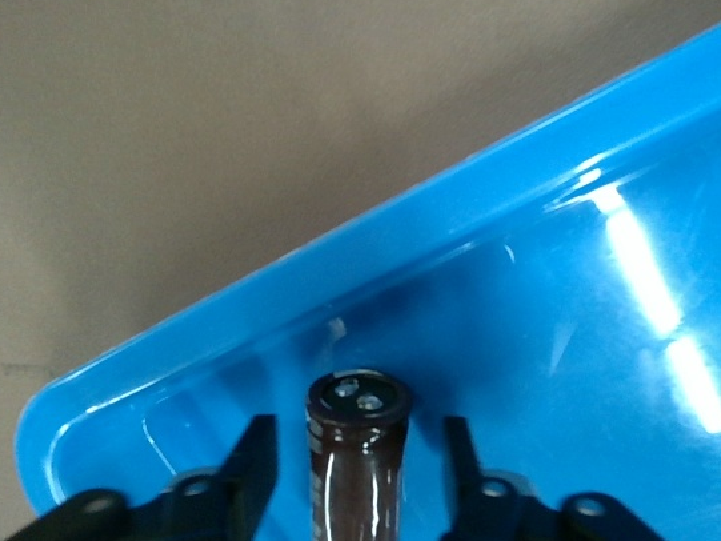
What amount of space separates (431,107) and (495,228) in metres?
0.04

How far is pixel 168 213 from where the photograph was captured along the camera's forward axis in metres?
0.16

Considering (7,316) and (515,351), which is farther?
(7,316)

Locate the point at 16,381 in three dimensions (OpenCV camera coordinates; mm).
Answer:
(-122, 40, 190)

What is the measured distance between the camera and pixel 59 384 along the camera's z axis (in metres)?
0.14

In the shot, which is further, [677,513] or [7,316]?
[7,316]

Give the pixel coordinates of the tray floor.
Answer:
[599,339]

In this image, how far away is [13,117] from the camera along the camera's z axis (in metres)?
0.16

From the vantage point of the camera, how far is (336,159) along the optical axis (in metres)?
0.14

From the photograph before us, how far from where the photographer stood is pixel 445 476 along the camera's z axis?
145mm

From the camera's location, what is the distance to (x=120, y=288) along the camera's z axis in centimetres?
16.9

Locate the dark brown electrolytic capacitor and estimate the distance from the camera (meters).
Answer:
(356, 473), 0.126 meters

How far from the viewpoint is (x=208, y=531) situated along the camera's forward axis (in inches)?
3.77

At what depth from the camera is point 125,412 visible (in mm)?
157

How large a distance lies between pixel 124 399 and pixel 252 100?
0.283ft

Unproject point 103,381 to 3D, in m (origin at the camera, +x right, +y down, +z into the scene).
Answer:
(-0.066, 0.029, 0.137)

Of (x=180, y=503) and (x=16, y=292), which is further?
(x=16, y=292)

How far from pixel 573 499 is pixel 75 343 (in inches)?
6.33

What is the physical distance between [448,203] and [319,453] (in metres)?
0.07
